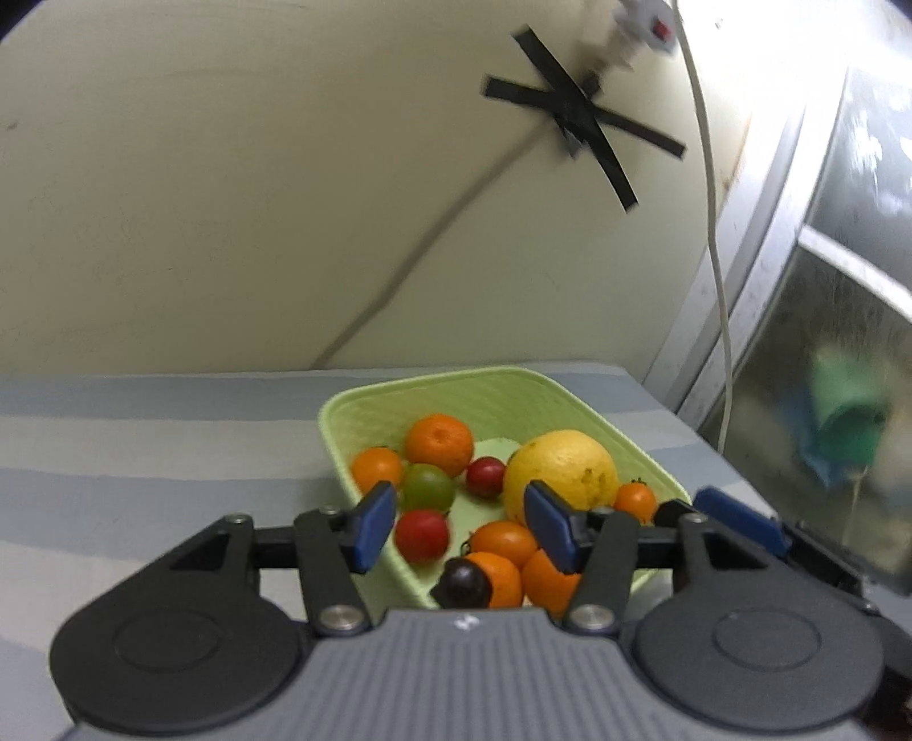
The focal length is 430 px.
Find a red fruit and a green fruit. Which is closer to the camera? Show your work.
Red fruit: pixel (485, 472), depth ≈ 25.3 cm
Green fruit: pixel (428, 487), depth ≈ 22.4 cm
Depths: 22.4 < 25.3
Closer to the camera: green fruit
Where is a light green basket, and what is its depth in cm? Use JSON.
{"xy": [508, 407], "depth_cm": 31.6}
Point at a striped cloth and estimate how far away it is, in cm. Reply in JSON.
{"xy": [112, 469], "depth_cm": 19.8}
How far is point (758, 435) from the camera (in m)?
0.470
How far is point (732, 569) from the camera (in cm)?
7.6
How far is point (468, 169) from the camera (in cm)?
30.9
